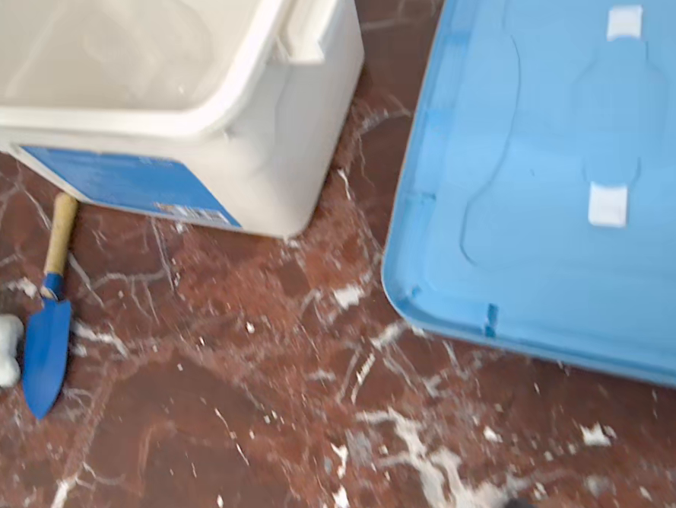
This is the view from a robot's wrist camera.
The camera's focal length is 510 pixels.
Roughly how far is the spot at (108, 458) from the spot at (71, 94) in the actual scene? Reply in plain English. A string stretched from the spot at (108, 458) to the spot at (71, 94) would measure 338 mm.
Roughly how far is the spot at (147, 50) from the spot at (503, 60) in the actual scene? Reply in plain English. A string stretched from the spot at (147, 50) to the spot at (503, 60) would measure 371 mm.
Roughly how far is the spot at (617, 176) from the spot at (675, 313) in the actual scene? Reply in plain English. A string stretched from the spot at (617, 176) to the spot at (675, 313) would measure 85 mm.
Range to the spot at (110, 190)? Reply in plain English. From the lens, the spot at (110, 190) is about 425 mm away.
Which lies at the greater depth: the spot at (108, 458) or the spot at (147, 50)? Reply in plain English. Given the spot at (108, 458) and the spot at (147, 50), the farther one from the lens is the spot at (147, 50).
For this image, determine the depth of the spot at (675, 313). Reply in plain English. The camera sees the spot at (675, 313) at a depth of 325 mm.
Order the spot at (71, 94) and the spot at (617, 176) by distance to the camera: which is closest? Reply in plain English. Looking at the spot at (71, 94) and the spot at (617, 176), what sits nearer the lens is the spot at (617, 176).
